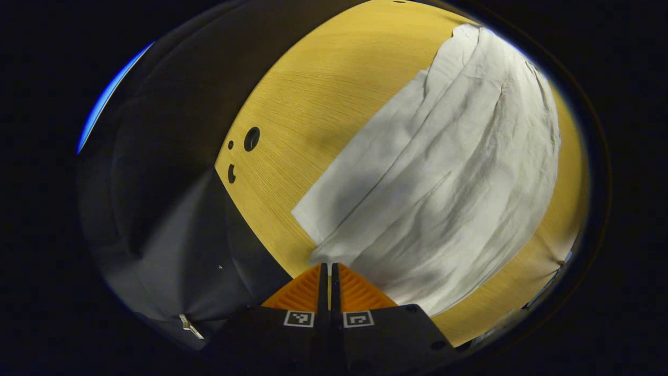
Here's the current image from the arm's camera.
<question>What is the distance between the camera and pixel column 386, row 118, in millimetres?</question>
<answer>It's about 169 mm away.</answer>
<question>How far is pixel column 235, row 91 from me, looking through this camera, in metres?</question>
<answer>Somewhere near 0.274 m.</answer>
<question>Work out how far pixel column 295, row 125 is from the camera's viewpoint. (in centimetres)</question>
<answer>Depth: 23.3 cm.</answer>
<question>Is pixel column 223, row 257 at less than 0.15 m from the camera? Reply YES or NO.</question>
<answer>NO</answer>
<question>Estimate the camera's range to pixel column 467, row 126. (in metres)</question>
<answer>The depth is 0.114 m.</answer>
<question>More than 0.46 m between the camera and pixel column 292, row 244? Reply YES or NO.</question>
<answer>NO</answer>
